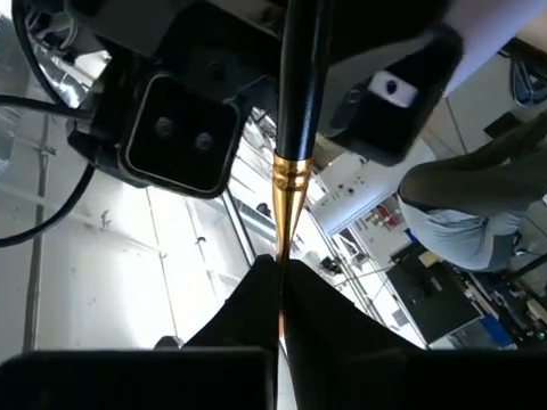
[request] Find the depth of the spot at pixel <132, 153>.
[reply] 0.153 meters
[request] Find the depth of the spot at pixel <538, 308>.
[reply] 2.411 meters
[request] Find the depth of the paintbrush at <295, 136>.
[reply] 0.078 meters
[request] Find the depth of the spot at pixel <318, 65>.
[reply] 0.072 meters
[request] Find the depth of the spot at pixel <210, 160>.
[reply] 0.165 meters
